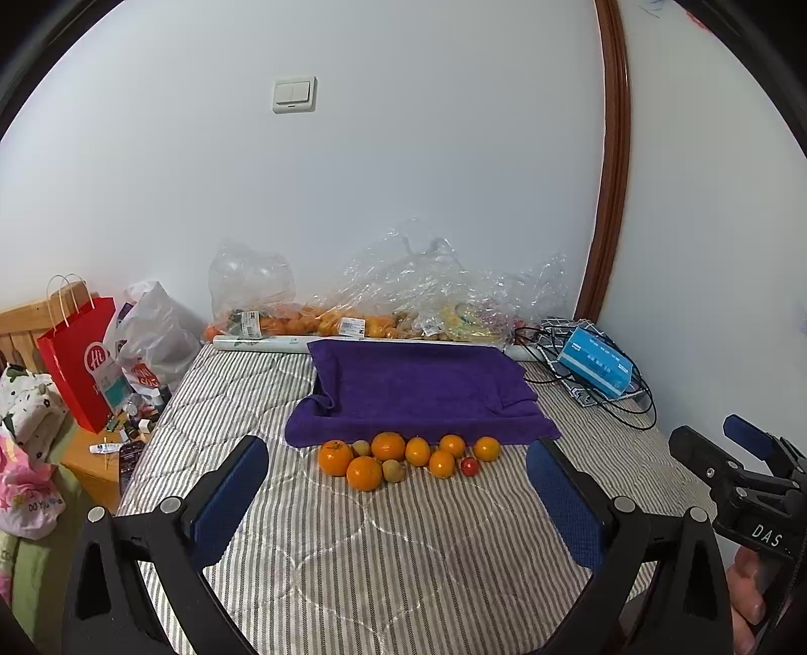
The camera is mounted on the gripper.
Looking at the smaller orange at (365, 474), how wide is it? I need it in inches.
Approximately 1.6 in.
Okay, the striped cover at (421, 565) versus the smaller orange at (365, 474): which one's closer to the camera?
the striped cover
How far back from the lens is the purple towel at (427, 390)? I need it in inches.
The camera is 19.9 in from the purple towel at (427, 390).
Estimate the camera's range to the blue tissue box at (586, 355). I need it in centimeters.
Roughly 52.1 cm from the viewpoint.
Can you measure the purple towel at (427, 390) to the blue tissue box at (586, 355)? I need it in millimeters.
Around 321 mm, point to point.
